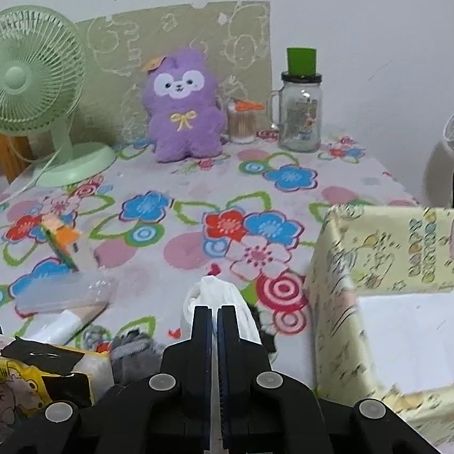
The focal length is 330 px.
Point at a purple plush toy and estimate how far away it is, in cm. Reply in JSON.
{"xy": [182, 108], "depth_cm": 53.6}
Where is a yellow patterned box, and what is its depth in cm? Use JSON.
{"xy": [448, 294], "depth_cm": 25.1}
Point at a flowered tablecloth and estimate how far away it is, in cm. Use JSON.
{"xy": [192, 209], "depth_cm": 43.2}
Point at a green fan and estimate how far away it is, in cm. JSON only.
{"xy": [27, 92], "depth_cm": 40.2}
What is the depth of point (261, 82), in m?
0.628
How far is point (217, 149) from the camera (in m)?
0.568
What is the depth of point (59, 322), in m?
0.267
